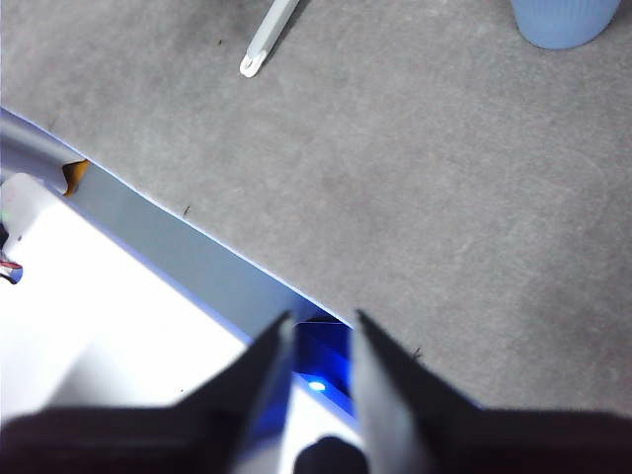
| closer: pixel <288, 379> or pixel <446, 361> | pixel <288, 379> |
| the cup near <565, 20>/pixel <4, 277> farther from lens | pixel <4, 277> |
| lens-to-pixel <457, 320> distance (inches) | 10.6 |
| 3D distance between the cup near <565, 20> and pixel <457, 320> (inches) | 7.2 |
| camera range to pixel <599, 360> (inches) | 9.3 |
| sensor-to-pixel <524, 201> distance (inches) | 10.6 |
